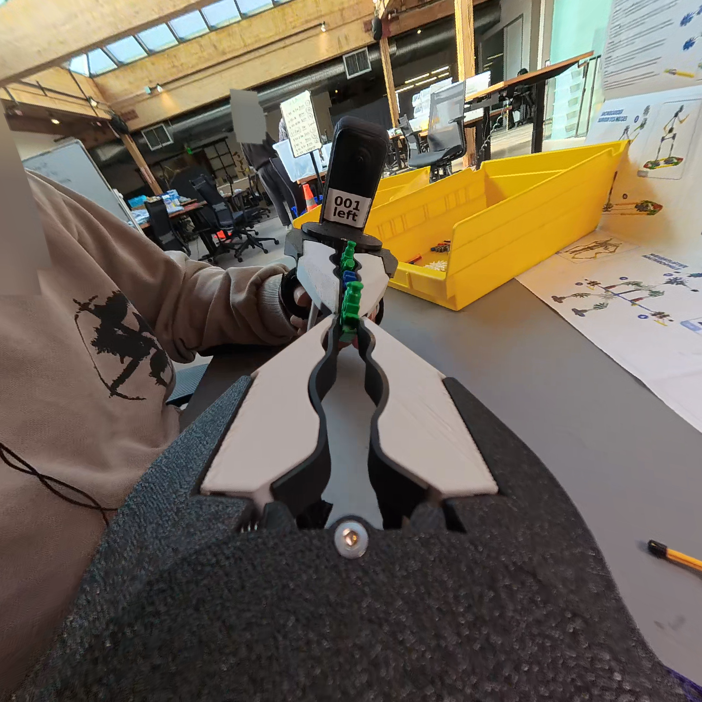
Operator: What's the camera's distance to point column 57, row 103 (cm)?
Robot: roughly 487.7 cm
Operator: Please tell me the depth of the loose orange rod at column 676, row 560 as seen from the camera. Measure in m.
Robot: roughly 0.130 m
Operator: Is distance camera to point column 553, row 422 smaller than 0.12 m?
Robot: nope
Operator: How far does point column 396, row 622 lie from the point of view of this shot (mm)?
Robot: roughly 43 mm
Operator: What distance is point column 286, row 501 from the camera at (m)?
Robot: roughly 0.067 m
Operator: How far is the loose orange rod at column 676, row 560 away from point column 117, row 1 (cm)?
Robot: roughly 634.8 cm
